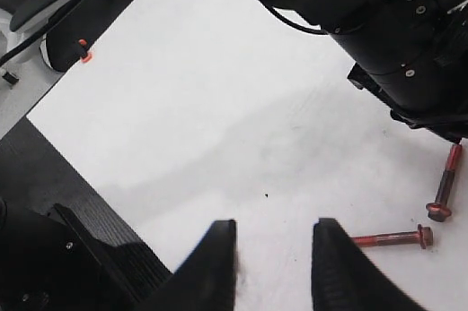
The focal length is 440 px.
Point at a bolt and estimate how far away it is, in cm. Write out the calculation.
Position in the image: (422, 237)
Endpoints: (366, 236), (433, 237)
Apparent size = √((433 - 366)² + (237 - 236)²) = 67 px
Physical size ≈ 5.4 cm
Depth = focal length × physical size / apparent size = 440 × 5.4 / 67 = 35.5 cm
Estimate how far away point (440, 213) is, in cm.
36.3
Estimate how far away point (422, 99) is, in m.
0.291
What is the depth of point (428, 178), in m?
0.394
